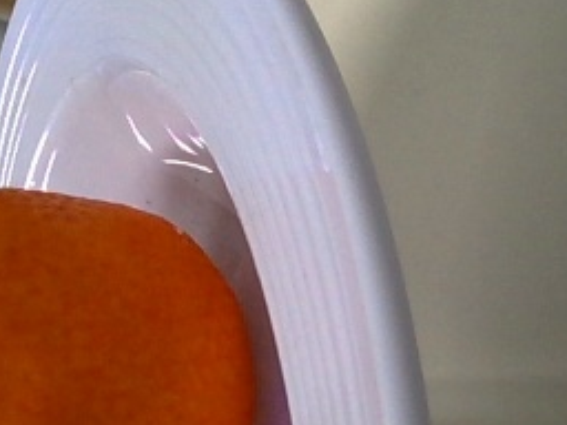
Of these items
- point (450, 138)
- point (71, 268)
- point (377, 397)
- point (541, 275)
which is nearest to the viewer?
point (377, 397)

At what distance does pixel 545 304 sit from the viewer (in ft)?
0.649

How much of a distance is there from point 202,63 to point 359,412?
0.047 metres

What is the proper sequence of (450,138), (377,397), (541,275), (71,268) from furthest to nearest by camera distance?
(450,138)
(541,275)
(71,268)
(377,397)

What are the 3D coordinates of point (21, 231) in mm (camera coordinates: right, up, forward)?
(-38, -3, 127)

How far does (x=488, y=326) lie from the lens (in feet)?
0.702

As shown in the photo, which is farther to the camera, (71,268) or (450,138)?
(450,138)

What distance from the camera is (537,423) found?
0.641 ft

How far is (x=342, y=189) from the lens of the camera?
73 mm

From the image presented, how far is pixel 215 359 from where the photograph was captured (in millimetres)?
130

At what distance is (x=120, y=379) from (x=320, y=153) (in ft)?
0.188

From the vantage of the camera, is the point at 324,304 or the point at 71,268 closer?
the point at 324,304

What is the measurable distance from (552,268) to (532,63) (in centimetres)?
4.9

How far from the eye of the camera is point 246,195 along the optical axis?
9.3 cm

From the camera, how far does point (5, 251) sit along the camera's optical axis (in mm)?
123

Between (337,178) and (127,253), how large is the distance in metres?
0.065

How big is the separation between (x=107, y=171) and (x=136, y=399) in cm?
6.6

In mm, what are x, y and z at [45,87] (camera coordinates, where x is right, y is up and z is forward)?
(-48, 25, 178)

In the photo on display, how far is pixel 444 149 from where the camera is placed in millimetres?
237

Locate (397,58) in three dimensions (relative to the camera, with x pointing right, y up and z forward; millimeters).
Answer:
(33, 44, 262)

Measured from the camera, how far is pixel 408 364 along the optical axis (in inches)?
2.69

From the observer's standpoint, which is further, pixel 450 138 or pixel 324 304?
pixel 450 138
